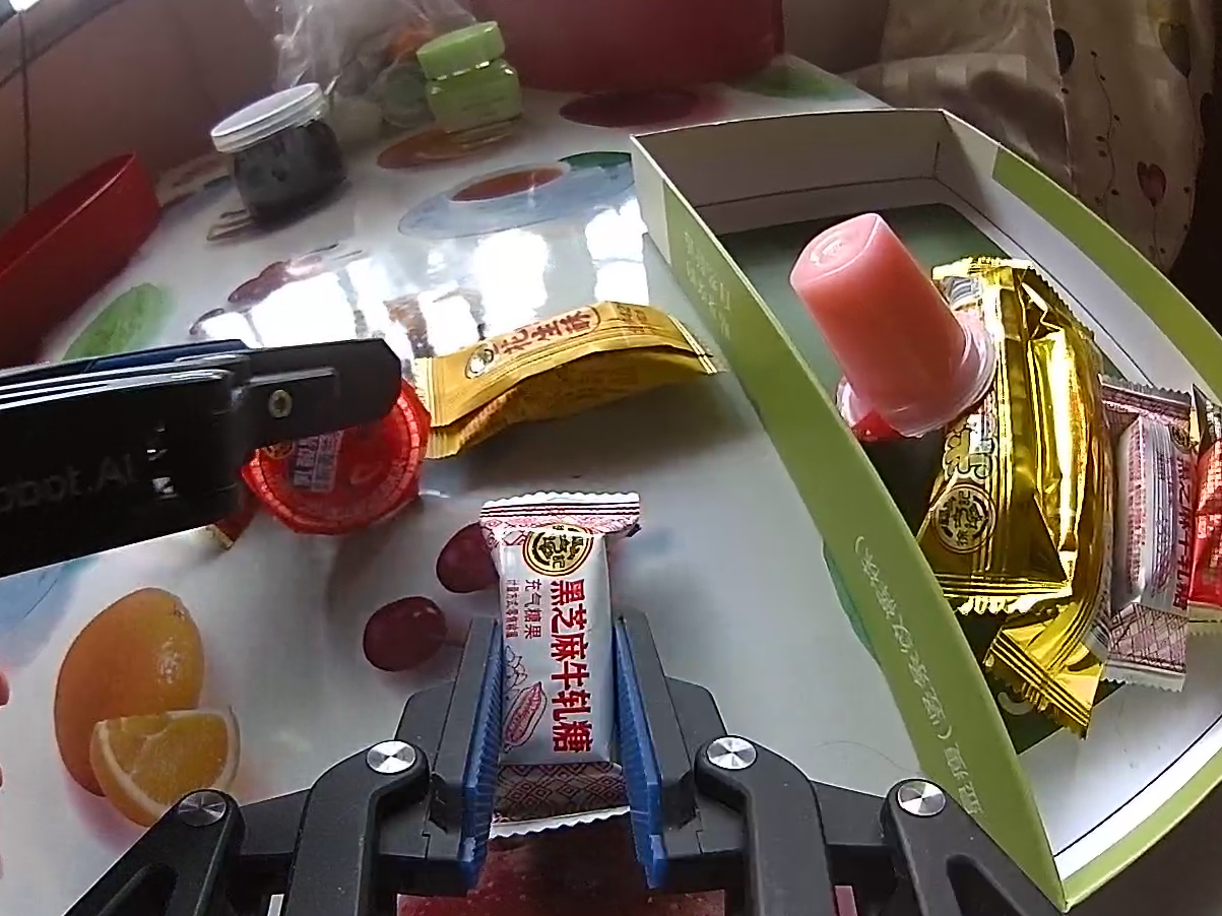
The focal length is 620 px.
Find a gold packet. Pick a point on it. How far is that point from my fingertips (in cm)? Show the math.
Where the fingertips would meet: pixel (557, 644), depth: about 12.9 cm
Gold packet: pixel (601, 352), depth: about 15.7 cm
Ahead = object depth - fingertip depth = 15.7 - 12.9 = 2.8 cm
Right of the fingertips: about 1.2 cm
Down from the fingertips: about -6.7 cm
Total distance = sqrt(ahead^2 + right^2 + down^2) = sqrt(2.8^2 + 1.2^2 + (-6.7)^2) = 7.4 cm
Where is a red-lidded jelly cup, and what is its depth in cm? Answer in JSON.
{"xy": [341, 481], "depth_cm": 14.9}
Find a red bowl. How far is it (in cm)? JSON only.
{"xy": [76, 239], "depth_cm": 29.7}
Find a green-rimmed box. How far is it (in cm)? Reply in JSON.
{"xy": [731, 197], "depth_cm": 22.1}
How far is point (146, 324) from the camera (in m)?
0.267
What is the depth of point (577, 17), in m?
0.313
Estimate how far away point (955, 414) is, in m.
0.117
